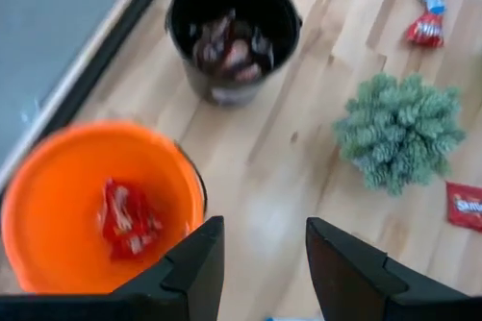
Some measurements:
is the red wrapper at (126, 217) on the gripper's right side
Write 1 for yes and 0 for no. 0
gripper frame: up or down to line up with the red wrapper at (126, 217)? down
